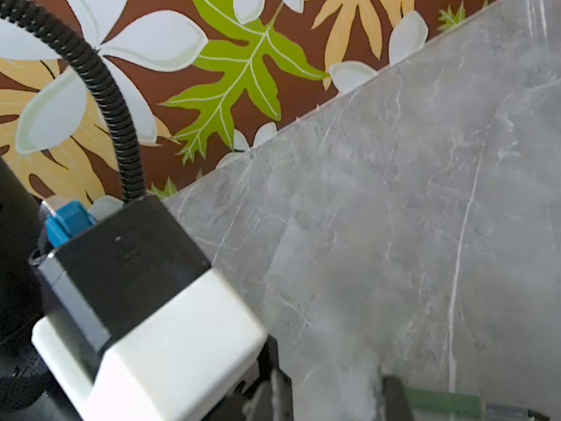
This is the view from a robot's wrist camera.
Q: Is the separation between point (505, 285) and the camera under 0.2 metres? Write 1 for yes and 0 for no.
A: 0
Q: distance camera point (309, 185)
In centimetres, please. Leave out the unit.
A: 59
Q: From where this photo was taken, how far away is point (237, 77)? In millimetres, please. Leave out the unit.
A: 677
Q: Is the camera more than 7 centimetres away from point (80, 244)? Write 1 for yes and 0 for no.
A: 1
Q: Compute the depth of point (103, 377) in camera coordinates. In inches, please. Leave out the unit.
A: 5
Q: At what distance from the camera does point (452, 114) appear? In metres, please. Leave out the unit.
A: 0.56
